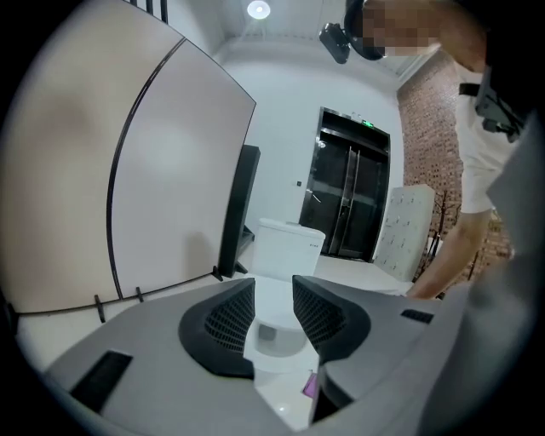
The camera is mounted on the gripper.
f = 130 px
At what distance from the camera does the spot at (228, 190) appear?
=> Approximately 1.11 metres
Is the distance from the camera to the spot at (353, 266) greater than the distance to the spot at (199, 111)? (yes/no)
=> Yes
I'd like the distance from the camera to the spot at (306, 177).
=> Approximately 2.48 metres
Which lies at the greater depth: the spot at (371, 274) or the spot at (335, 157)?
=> The spot at (335, 157)
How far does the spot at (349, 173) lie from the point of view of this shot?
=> Approximately 2.58 metres
